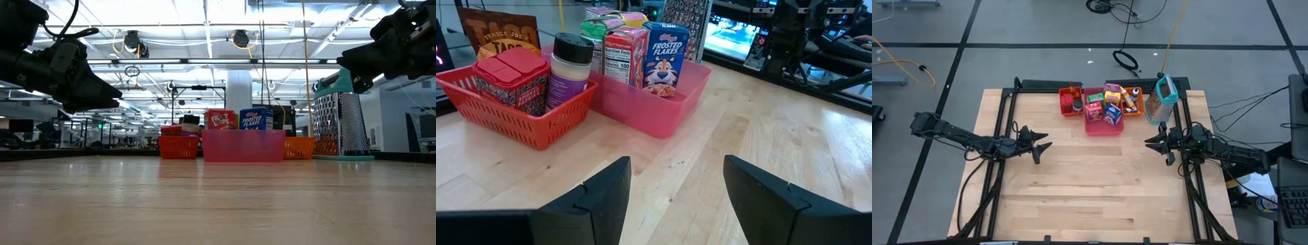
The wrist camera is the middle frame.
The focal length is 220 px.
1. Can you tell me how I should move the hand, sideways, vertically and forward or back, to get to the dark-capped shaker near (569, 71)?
Left 113 mm; up 26 mm; forward 169 mm.
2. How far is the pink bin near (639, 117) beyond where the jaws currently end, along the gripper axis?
196 mm.
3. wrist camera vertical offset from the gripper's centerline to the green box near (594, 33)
Up 70 mm.
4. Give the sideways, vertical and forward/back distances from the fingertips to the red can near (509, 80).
Left 160 mm; up 22 mm; forward 128 mm.
